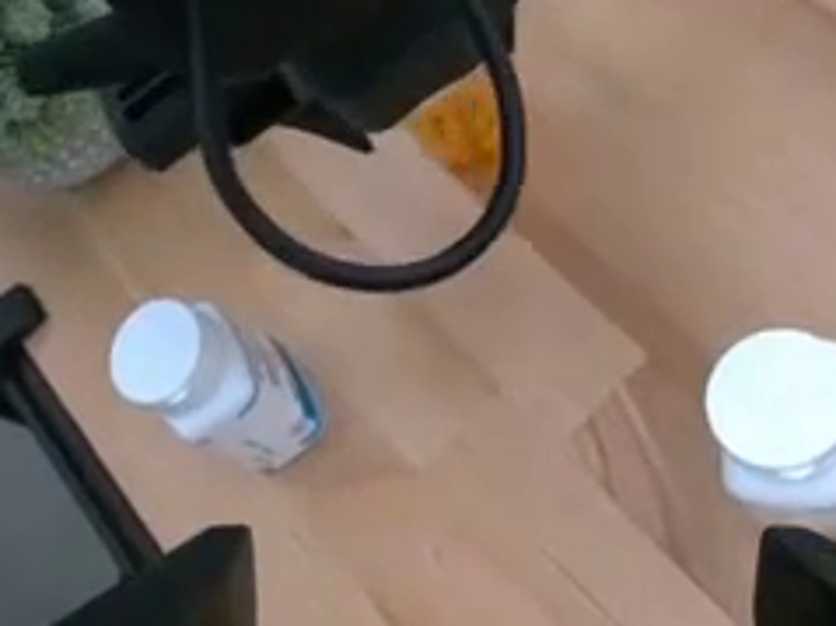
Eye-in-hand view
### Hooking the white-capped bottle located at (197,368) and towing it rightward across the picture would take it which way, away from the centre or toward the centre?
Toward the centre.

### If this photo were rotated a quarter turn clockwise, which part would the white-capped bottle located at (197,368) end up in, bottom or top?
Top.

